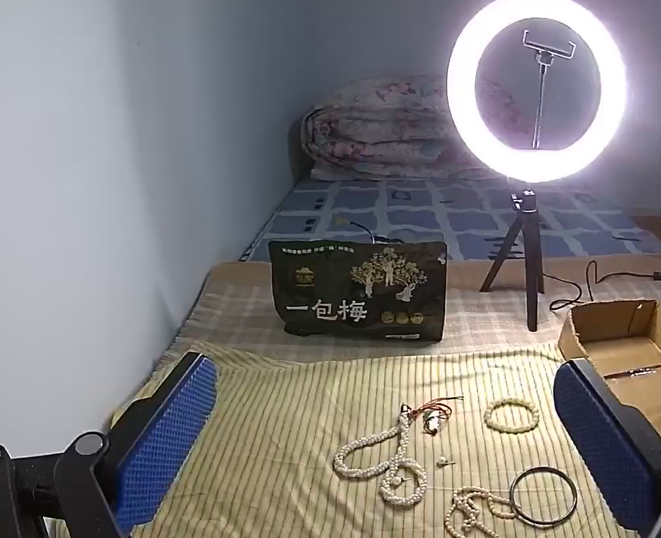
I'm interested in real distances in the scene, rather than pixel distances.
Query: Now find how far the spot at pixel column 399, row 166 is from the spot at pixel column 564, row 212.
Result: ~54.6 cm
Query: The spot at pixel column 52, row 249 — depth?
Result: ~36.2 cm
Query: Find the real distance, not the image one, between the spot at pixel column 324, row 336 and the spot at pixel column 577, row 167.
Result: ~43.9 cm
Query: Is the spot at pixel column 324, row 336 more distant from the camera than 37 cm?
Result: Yes
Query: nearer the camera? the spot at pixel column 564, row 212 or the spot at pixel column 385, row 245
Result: The spot at pixel column 385, row 245
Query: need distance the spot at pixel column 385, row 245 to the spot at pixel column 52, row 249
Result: ~39.8 cm
